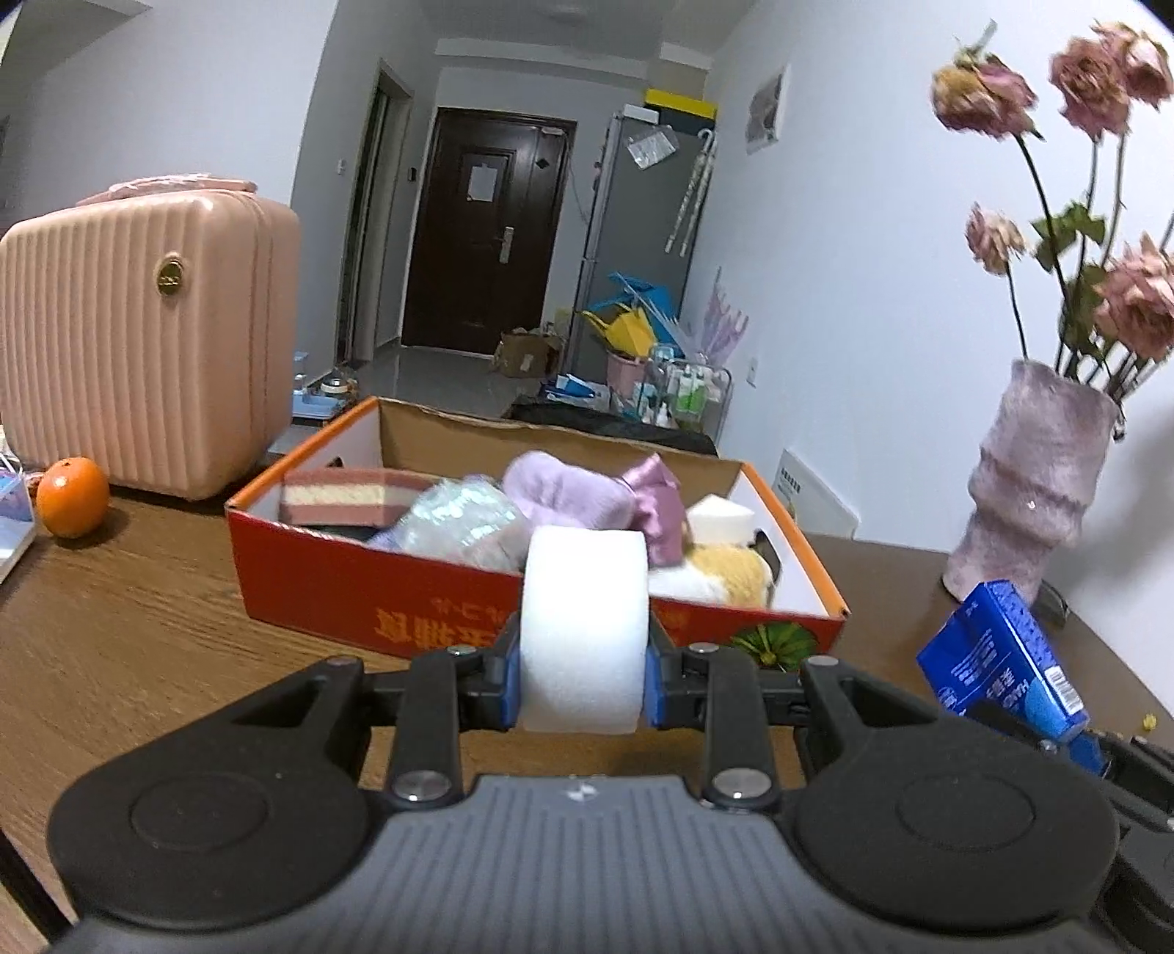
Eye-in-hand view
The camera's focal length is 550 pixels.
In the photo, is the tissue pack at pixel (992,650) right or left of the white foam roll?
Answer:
Right.
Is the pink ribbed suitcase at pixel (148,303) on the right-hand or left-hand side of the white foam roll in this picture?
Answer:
Left.
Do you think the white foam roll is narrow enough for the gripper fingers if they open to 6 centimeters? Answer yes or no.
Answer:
Yes.
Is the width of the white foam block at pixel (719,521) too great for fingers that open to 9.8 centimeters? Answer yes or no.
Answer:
No.
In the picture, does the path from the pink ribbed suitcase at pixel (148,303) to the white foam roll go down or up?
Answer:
Down.
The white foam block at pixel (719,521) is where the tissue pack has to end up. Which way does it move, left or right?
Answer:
Left.
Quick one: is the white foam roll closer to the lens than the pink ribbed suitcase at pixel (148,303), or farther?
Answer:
Closer.
